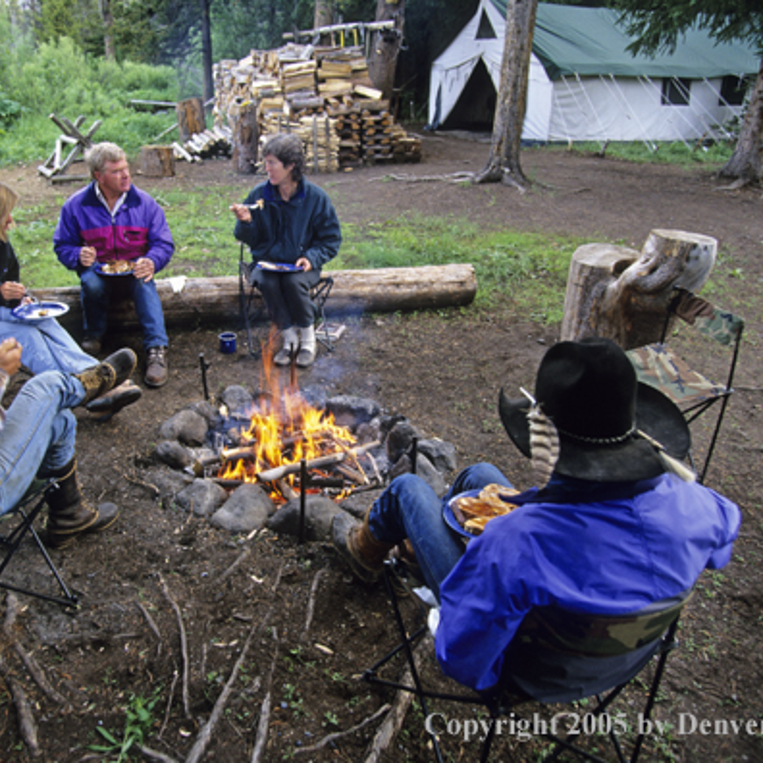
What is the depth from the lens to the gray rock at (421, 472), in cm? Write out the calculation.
Edge pixels: (390, 466), (447, 490)
Real size parallel to the image plane: about 36.6 cm
Size in pixels = sqrt((447 - 390)^2 + (490 - 466)^2) = 62 px
Focal length: about 630 px
Distance from the camera = focal length * real size / size in pixels = 630 * 36.6 / 62 = 371.9 cm
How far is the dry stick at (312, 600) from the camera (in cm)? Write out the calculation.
Edge pixels: (321, 568), (301, 640)
Real size parallel to the image plane: about 34.1 cm
Size in pixels = sqrt((321 - 301)^2 + (640 - 568)^2) = 75 px
Distance from the camera = focal length * real size / size in pixels = 630 * 34.1 / 75 = 286.4 cm
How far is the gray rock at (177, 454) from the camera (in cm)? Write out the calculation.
Edge pixels: (155, 444), (192, 464)
Real size parallel to the image plane: about 25.9 cm
Size in pixels = sqrt((192 - 155)^2 + (464 - 444)^2) = 42 px
Distance from the camera = focal length * real size / size in pixels = 630 * 25.9 / 42 = 388.5 cm
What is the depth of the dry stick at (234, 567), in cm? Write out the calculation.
Edge pixels: (250, 548), (217, 584)
Real size parallel to the image plane: about 24.0 cm
Size in pixels = sqrt((250 - 217)^2 + (584 - 548)^2) = 49 px
Distance from the camera = focal length * real size / size in pixels = 630 * 24.0 / 49 = 308.6 cm
